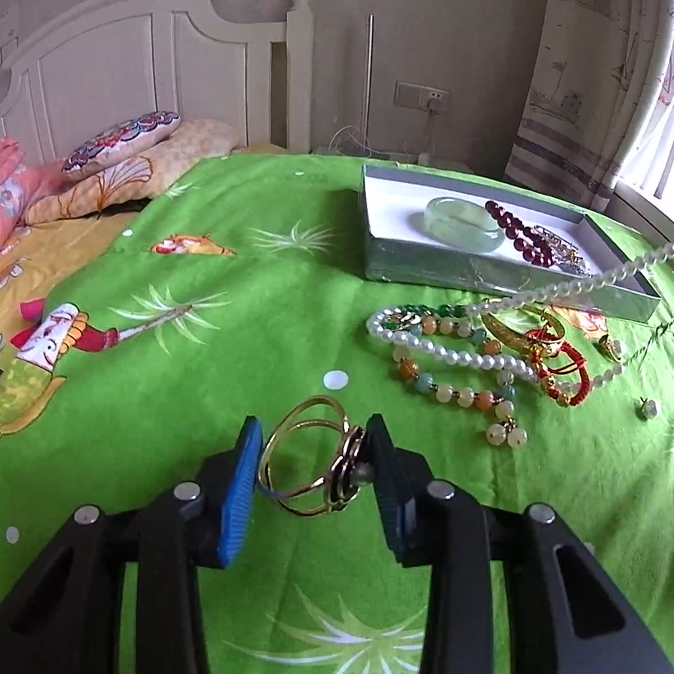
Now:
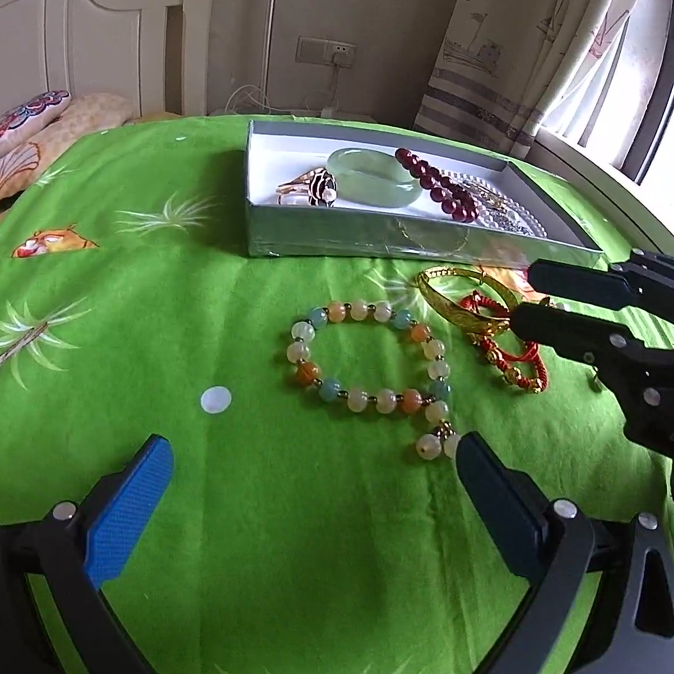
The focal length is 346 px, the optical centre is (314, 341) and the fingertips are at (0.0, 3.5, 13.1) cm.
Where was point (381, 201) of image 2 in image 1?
[470, 245]
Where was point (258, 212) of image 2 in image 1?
[377, 243]
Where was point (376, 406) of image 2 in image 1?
[458, 400]
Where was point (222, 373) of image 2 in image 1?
[341, 362]
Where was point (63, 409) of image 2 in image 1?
[201, 374]
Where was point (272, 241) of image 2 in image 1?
[385, 268]
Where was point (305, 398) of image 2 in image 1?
[403, 387]
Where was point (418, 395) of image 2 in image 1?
[491, 395]
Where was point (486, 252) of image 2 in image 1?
[557, 294]
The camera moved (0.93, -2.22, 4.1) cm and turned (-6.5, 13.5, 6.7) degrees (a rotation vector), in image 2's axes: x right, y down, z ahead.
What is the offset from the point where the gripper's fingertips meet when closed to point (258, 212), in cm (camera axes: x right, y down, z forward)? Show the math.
In image 1: (377, 243)
Lens distortion: too large to triangulate
Estimated depth ≈ 16.0 cm
Right of the camera ≈ -2.8 cm
Down from the camera ≈ -6.4 cm
Offset = (right, down, depth) − fingertips = (-2.8, -6.4, 16.0) − (0.0, 3.5, 13.1) = (-2.8, -9.9, 2.9) cm
Is that point where the fingertips would close? no
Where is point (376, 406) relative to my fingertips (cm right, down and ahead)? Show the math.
In image 1: (458, 400)
Lens distortion: small
Without the rotation = (458, 400) rotated by (6.5, -13.5, -6.7) degrees = (372, 346)
Shift in y = 346 − 406 = -60 px
Pixels from centre = 346 − 341 = 5 px
Depth = (focal length × move down − pixels from centre × move ahead) / shift = (346 × (-2.22) − 5 × 4.1) / (-60) = (-768.12 − 20.5) / (-60) = -788.62 / (-60) = 13.1 cm
Right of the camera = (x − centre x) × depth / focal length = (376 − 314) × 13.1 / 346 = 2.3 cm
Down from the camera = (y − centre y) × depth / focal length = (406 − 341) × 13.1 / 346 = 2.5 cm
Offset = (right, down, depth) − fingertips = (2.3, 2.5, 13.1) − (0.0, 3.5, 13.1) = (2.3, -1.0, 0.0) cm
Is that point where the fingertips would close? maybe
